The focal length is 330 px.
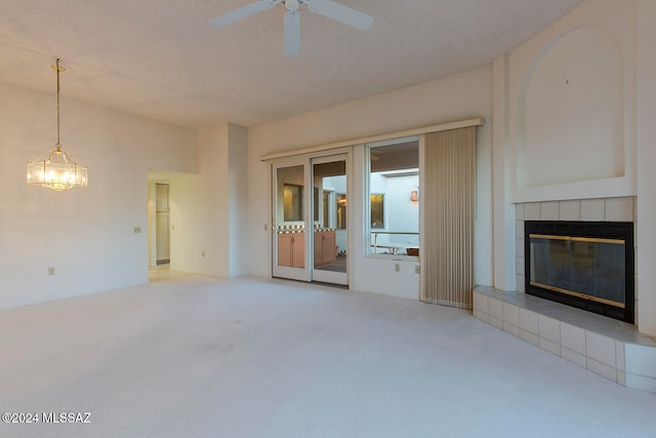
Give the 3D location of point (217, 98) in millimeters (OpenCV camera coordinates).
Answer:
(-1629, -1773, 4816)

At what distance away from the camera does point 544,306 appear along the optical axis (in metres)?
3.00

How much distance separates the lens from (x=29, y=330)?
10.7 feet

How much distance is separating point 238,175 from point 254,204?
2.05 ft

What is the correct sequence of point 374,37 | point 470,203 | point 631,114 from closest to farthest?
point 631,114
point 374,37
point 470,203

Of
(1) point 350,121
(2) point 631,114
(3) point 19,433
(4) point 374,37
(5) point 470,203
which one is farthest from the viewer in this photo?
(1) point 350,121

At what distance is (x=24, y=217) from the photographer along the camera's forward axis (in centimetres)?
433

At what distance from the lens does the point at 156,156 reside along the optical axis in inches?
229

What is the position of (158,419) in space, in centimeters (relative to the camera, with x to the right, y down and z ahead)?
(-94, 111, 181)

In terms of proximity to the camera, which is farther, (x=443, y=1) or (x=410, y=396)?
(x=443, y=1)

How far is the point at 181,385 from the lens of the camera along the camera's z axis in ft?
7.16

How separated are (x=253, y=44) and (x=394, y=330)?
3.20 m

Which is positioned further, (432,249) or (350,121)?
(350,121)

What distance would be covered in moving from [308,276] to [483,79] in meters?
3.83

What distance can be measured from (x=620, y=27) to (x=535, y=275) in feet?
7.34

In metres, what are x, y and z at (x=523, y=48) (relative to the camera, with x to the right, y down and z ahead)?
(2.03, -1.77, 3.38)

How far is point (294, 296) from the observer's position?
4578mm

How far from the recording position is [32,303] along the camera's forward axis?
4.35 metres

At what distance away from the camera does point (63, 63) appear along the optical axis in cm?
364

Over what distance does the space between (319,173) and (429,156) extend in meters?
1.98

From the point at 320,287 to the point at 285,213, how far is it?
1.58 m

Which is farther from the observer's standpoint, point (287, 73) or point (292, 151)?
point (292, 151)

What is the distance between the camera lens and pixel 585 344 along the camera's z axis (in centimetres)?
238
